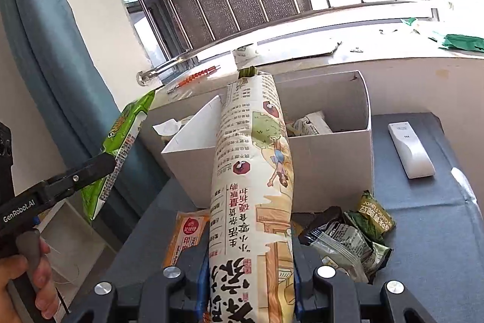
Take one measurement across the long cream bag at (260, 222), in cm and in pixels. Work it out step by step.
True size ≈ 3.3 cm
Edges: (210, 221), (290, 224)
Apparent size = sqrt((290 - 210)^2 + (224 - 221)^2) = 80 px
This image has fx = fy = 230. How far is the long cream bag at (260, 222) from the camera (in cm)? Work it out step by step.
Depth = focal length * true size / apparent size = 230 * 3.3 / 80 = 9.5 cm
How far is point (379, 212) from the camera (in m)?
0.220
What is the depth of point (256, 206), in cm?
9.3
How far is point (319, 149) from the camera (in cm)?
23.6
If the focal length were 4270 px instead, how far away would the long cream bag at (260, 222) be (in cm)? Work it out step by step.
Depth = focal length * true size / apparent size = 4270 * 3.3 / 80 = 176.1 cm
